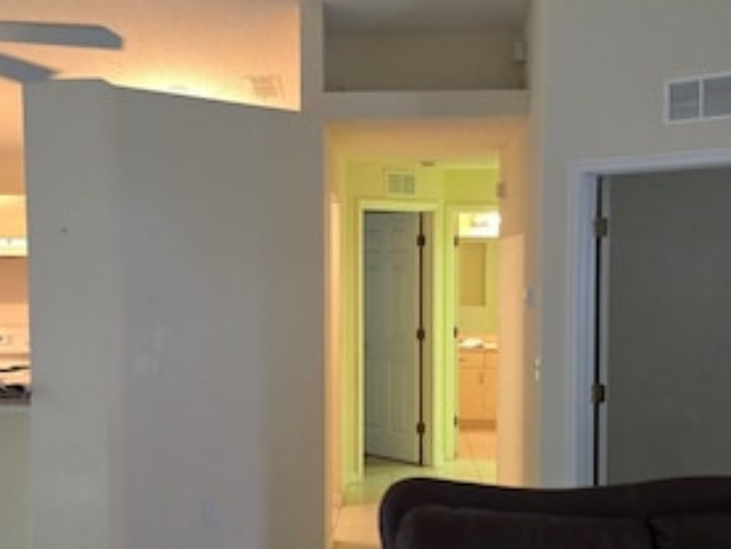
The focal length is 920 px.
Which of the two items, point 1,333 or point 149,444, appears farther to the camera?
point 1,333

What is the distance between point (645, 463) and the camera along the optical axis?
16.5ft

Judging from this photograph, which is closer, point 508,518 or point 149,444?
point 508,518

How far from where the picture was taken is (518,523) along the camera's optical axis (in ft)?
8.14

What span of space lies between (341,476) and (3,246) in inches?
120

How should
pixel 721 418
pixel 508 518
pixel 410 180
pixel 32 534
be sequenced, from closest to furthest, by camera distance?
1. pixel 508 518
2. pixel 32 534
3. pixel 721 418
4. pixel 410 180

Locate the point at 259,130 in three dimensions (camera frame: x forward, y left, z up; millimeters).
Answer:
(4479, 504, 675)

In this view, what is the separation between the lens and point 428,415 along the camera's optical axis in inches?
289

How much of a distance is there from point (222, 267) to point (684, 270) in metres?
2.50

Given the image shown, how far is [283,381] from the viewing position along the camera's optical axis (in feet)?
15.0

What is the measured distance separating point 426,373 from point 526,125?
3.00 meters

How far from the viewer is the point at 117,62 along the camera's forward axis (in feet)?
18.9

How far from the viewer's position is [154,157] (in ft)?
13.4

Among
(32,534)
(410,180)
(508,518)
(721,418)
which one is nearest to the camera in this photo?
(508,518)

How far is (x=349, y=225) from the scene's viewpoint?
6782 millimetres

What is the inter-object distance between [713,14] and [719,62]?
0.18 meters

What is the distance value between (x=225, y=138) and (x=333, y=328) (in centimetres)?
150

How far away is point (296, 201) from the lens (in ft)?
15.1

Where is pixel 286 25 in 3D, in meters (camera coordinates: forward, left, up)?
(5.17, 0.43, 1.35)

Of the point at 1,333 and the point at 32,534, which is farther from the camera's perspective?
the point at 1,333

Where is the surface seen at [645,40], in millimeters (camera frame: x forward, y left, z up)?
(3776, -1126, 926)

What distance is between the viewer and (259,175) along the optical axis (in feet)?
14.7

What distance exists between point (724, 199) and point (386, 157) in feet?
6.84
